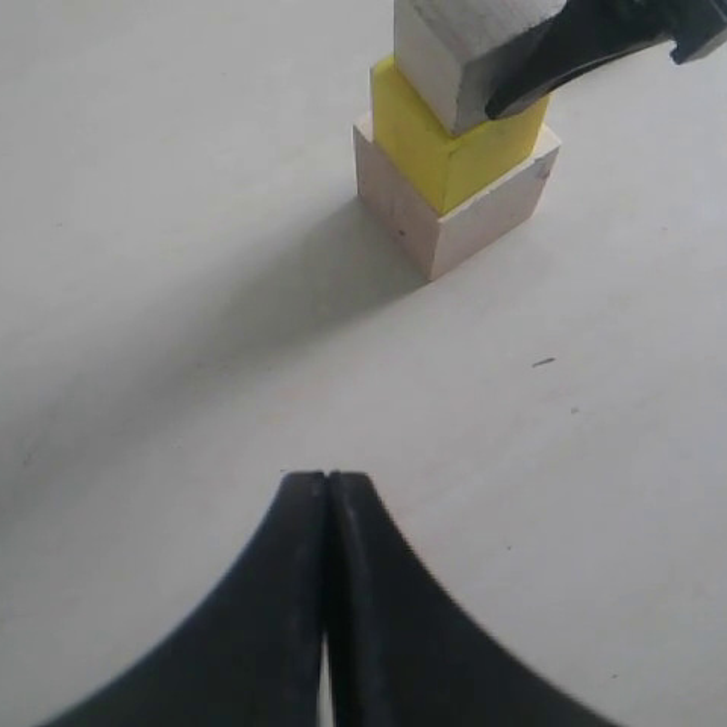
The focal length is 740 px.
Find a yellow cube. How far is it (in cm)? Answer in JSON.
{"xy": [447, 170], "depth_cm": 34.3}
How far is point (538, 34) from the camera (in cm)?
29.3
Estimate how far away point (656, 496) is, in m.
0.408
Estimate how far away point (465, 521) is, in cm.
41.0
